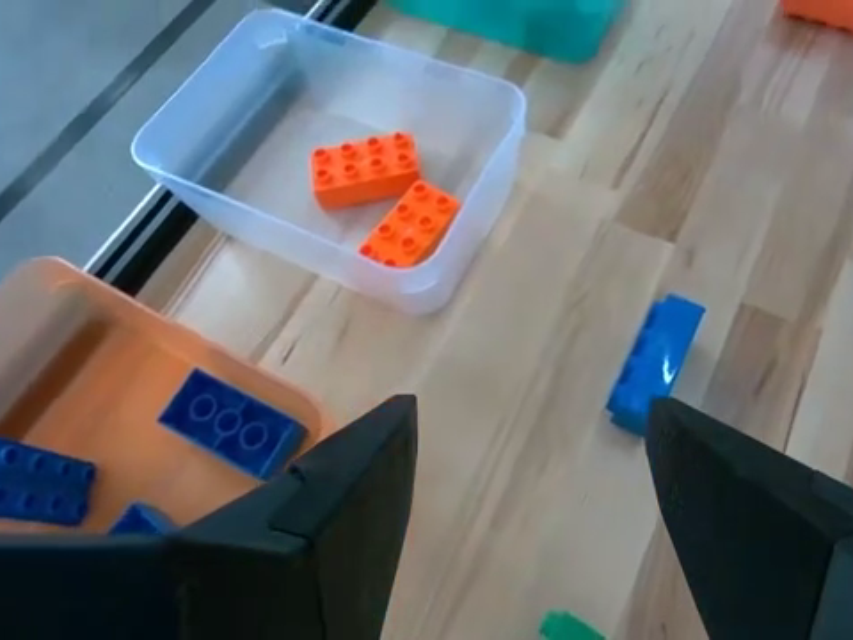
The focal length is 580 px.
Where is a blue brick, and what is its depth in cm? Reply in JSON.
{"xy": [653, 365], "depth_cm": 27.1}
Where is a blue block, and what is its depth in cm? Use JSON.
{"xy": [0, 479], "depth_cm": 24.2}
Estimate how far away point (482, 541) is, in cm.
27.7
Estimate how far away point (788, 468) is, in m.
0.08
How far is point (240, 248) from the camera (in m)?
0.35
